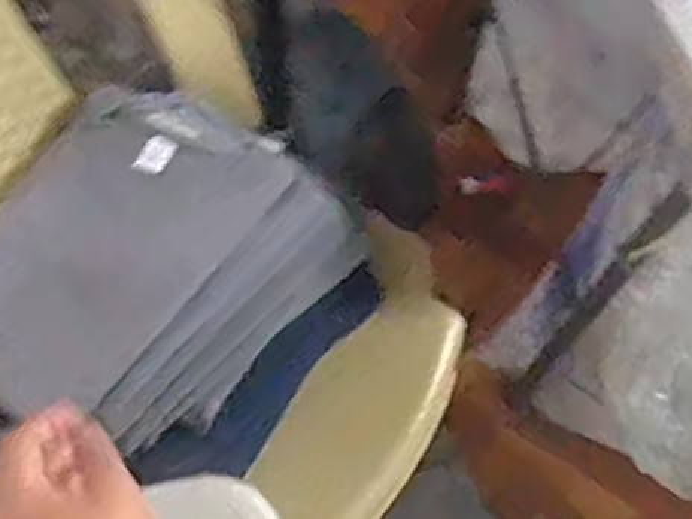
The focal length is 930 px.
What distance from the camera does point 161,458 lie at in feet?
2.37

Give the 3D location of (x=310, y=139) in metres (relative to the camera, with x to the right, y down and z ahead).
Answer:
(-0.058, -0.197, 1.534)

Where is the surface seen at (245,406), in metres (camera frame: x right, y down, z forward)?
(-0.083, 0.121, 0.770)

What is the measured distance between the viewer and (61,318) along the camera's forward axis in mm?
711

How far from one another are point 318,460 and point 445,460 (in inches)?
15.93

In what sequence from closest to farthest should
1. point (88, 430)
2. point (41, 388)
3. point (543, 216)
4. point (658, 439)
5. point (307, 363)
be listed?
1. point (88, 430)
2. point (41, 388)
3. point (307, 363)
4. point (658, 439)
5. point (543, 216)

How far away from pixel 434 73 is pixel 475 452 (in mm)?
644

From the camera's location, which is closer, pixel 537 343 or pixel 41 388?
pixel 41 388

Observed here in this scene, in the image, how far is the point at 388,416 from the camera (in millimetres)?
1004

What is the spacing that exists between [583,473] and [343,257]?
73.2cm

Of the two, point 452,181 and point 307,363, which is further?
point 452,181

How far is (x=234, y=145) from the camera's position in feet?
2.57

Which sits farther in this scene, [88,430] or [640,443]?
[640,443]

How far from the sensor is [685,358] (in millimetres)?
967

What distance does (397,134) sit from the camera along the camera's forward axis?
1.60 meters

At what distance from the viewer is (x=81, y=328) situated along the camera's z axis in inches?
28.17

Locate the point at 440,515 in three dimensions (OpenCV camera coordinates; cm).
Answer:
(13.3, 35.9, 131.7)

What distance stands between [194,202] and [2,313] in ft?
0.58

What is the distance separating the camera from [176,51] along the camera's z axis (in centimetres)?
83.6

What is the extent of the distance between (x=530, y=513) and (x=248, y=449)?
70.5 cm

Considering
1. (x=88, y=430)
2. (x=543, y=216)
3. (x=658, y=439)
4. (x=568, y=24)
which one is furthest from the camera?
(x=543, y=216)

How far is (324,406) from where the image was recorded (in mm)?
998

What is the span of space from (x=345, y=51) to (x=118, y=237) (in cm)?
91.2
